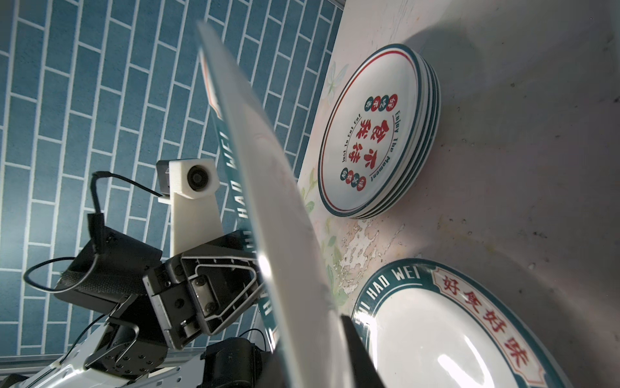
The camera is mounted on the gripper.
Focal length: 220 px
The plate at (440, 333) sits 14.3 centimetres from the gripper's fingertips.
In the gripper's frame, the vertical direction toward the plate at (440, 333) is down.
